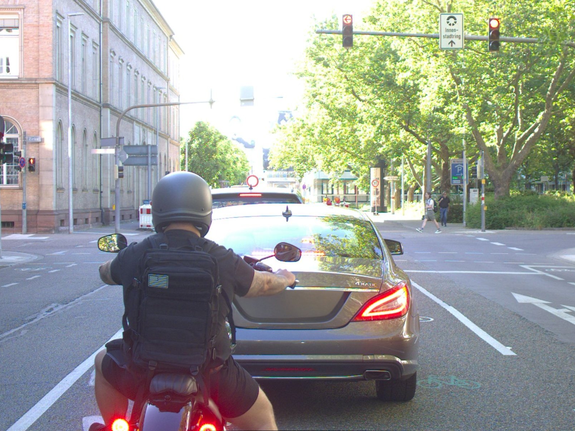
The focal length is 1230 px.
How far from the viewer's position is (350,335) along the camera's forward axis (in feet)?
26.1

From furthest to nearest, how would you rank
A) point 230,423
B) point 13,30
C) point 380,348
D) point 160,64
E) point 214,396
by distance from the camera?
1. point 160,64
2. point 13,30
3. point 380,348
4. point 230,423
5. point 214,396

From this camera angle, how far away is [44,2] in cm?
4832

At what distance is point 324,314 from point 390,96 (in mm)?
65119

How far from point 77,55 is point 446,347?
4123 centimetres

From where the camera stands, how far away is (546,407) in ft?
29.4

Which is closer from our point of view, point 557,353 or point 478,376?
point 478,376

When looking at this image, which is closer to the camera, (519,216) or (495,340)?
(495,340)

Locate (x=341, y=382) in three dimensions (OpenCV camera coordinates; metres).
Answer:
(0.35, 1.08, 7.98)

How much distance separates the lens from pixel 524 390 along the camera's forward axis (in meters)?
9.68

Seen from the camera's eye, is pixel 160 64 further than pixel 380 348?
Yes

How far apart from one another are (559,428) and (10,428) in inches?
143

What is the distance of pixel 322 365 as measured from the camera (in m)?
7.84

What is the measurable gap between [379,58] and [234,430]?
65734mm

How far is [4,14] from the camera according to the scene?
48.4 meters

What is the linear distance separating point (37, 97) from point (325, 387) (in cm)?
4194

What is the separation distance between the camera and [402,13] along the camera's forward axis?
172 feet

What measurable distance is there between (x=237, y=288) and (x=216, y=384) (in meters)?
0.39

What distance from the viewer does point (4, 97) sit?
4846cm

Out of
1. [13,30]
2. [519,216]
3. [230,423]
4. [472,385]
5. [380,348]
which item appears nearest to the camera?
[230,423]

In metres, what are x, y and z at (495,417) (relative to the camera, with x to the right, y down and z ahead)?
(1.45, 1.39, 8.54)

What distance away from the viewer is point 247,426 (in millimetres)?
5250

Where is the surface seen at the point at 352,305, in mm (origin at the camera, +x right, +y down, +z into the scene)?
(421, 583, 8002)
